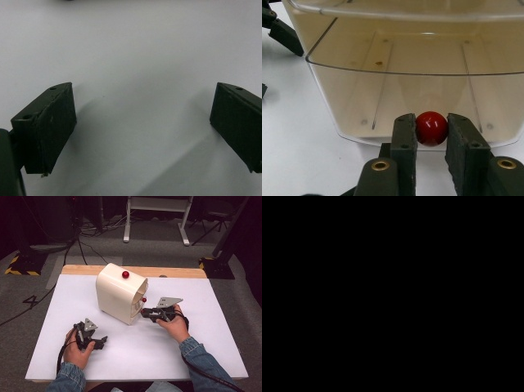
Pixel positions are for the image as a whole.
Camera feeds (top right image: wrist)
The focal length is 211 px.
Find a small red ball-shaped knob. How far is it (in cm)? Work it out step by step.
Location: (430, 128)
Opposite edges: (432, 111), (432, 146)
Size in the image = 146 − 111 = 35 px
Physical size ≈ 1.6 cm
Distance from the camera = focal length × physical size / size in the image = 211 × 1.6 / 35 = 9.6 cm
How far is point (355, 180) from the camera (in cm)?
14.7
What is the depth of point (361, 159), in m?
0.16
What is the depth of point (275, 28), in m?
0.23
